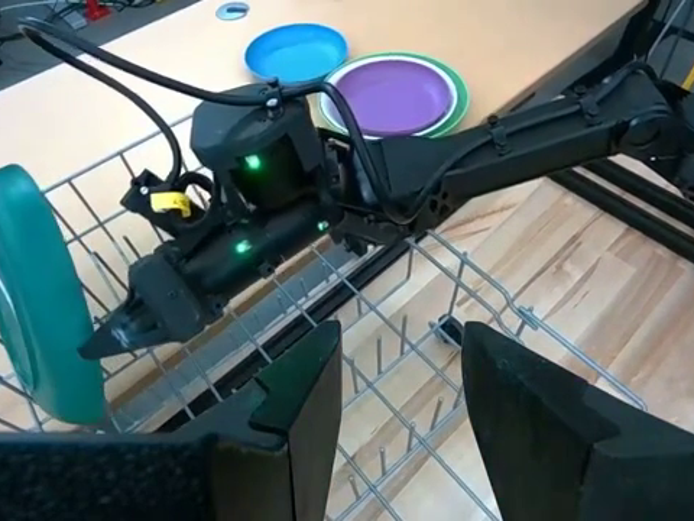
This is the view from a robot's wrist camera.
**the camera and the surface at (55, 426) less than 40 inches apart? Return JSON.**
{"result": true}

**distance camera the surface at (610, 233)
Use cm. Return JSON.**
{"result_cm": 63.3}

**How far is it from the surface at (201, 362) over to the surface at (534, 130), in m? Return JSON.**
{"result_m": 0.429}

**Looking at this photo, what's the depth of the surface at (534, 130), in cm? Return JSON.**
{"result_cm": 33.0}

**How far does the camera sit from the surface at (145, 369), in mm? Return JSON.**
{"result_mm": 541}

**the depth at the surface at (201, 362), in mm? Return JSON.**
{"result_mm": 548}

